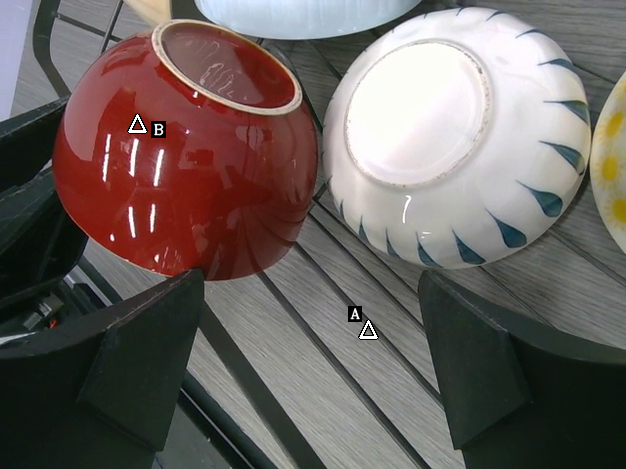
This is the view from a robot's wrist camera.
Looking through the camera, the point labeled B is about 0.129 metres away.
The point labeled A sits 0.224 metres from the camera.
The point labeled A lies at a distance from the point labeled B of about 0.162 metres.
